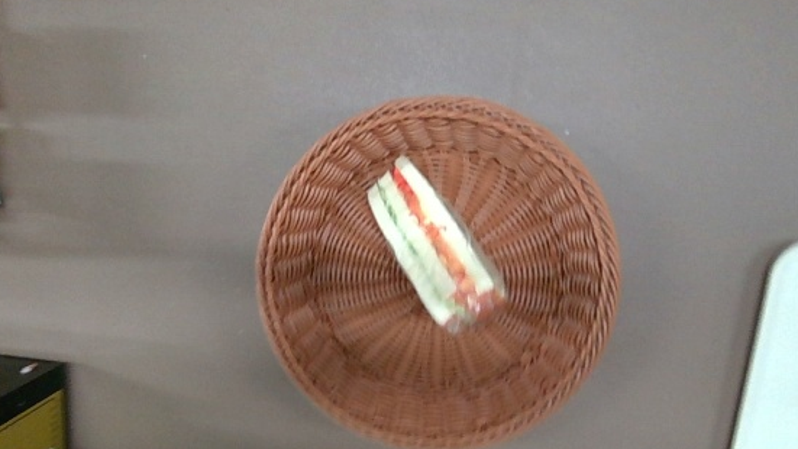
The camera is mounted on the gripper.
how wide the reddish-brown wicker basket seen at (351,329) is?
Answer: 28.9 cm
